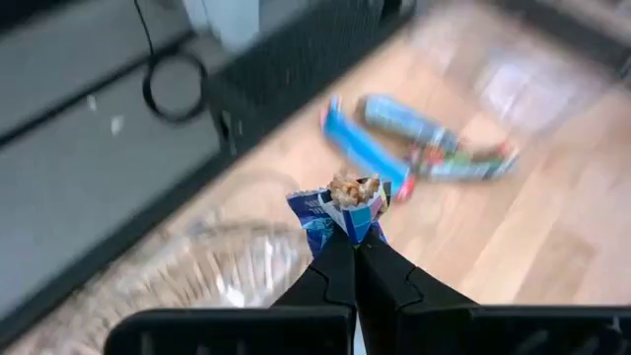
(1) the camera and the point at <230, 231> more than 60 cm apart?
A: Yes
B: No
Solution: B
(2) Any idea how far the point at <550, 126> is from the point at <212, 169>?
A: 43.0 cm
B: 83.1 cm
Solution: A
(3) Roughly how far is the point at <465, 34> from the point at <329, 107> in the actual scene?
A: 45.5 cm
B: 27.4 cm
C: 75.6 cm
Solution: B
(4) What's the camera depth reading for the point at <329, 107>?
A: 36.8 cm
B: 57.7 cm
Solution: A
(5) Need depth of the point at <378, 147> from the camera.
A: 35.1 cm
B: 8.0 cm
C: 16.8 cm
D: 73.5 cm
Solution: A
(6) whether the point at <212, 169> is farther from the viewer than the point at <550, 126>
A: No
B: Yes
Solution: A
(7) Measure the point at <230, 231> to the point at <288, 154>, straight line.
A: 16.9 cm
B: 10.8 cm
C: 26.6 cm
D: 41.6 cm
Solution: B
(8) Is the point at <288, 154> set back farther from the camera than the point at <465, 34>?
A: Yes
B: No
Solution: B
